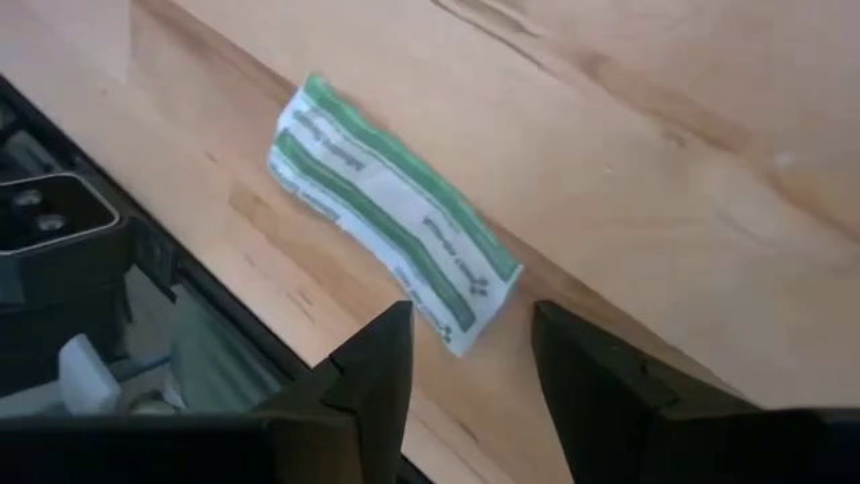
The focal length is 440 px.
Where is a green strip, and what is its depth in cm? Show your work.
Location: (315, 170)
Edge pixels: (283, 131), (475, 318)
Size in pixels = √((475 − 283)² + (318 − 131)²) = 268 px
Real size ≈ 7.9 cm
Depth = focal length × real size / size in pixels = 440 × 7.9 / 268 = 13.0 cm
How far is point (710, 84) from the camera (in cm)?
7.7
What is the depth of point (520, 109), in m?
0.10
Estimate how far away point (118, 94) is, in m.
0.18
